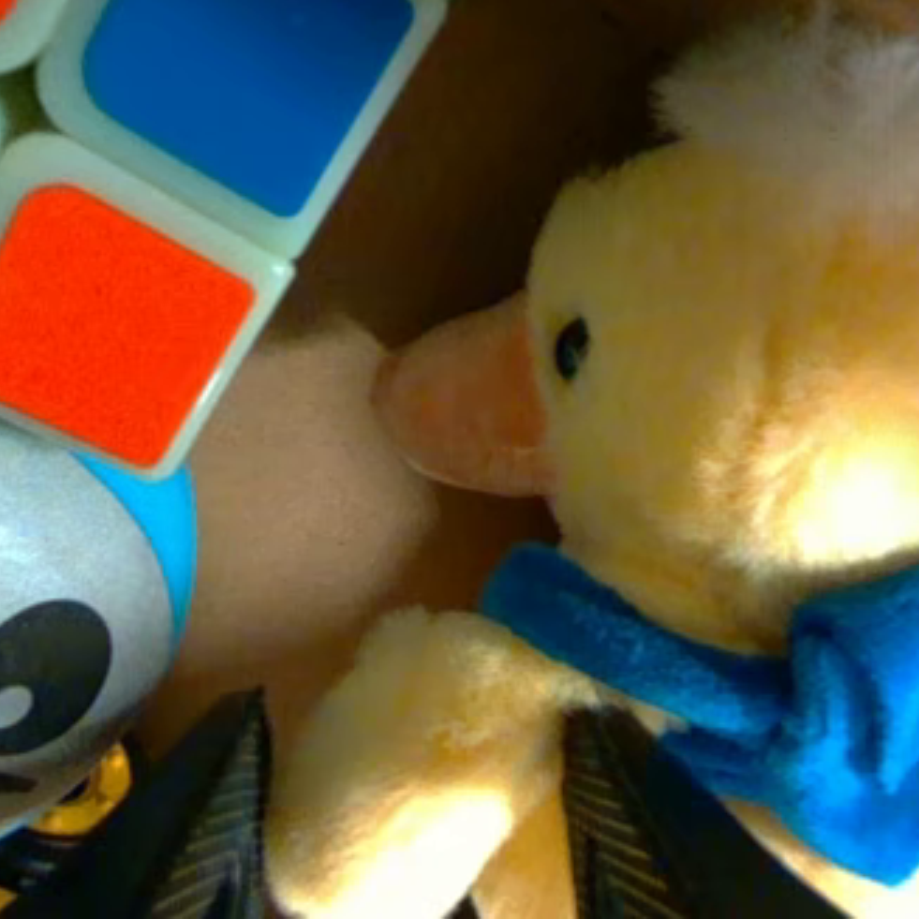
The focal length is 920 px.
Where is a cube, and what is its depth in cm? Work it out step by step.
Position in the image: (105, 296)
Opposite edges: (38, 432), (160, 188)
Span in the image = √((160 - 38)² + (432 - 188)²) = 273 px
True span ≈ 1.8 cm
Depth = focal length · true span / span in the image = 920 · 1.8 / 273 = 6.1 cm
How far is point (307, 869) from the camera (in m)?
0.09
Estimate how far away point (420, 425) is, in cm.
11.4
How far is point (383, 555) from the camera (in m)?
0.14
